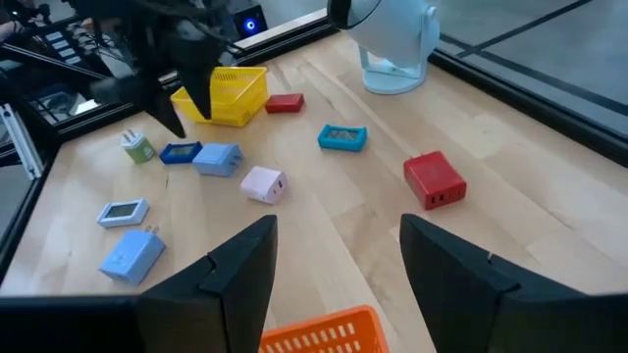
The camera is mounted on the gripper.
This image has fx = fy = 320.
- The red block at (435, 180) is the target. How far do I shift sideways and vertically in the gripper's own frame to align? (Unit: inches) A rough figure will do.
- 5 in to the right and 3 in down
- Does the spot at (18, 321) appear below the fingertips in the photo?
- Yes
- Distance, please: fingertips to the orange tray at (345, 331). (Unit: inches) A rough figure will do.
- About 6 in
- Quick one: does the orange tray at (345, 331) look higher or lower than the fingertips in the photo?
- Lower
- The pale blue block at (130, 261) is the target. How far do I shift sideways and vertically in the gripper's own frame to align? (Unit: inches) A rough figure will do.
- 9 in to the left and 6 in down
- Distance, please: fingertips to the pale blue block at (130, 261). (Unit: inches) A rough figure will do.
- About 13 in
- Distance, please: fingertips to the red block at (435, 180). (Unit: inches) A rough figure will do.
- About 10 in
